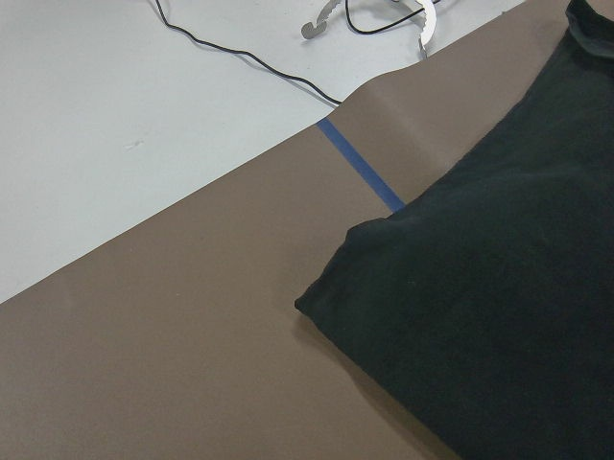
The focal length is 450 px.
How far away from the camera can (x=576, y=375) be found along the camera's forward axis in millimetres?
241

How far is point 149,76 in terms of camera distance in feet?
1.93

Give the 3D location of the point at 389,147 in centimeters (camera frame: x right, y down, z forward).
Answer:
(6.3, -6.5, 34.1)

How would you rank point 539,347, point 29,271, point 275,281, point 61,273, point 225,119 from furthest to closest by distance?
point 225,119
point 29,271
point 61,273
point 275,281
point 539,347

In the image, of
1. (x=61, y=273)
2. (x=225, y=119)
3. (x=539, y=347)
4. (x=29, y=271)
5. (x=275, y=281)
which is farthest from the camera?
(x=225, y=119)

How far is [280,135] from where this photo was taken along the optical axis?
19.82 inches

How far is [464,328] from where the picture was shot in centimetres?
25.2

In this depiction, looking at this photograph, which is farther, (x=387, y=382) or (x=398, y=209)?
(x=398, y=209)

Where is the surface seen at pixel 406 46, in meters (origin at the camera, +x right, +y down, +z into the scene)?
(0.120, -0.227, 0.542)

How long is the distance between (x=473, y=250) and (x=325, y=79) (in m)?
0.35

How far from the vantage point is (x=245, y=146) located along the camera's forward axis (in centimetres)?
50.3

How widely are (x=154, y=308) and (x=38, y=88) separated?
46.8cm

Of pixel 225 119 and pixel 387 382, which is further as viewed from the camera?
pixel 225 119

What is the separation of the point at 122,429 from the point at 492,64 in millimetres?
384

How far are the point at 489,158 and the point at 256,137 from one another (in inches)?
10.81

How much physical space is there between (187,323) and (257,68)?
37.6 cm

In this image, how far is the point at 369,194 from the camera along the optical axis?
1.067ft

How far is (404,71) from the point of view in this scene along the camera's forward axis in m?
0.37

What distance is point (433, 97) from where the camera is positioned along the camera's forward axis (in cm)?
35.8

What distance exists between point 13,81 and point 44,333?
0.47m

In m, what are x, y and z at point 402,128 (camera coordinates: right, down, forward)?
(0.074, -0.081, 0.347)

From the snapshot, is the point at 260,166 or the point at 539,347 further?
the point at 260,166

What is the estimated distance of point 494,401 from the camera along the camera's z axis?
0.24 meters
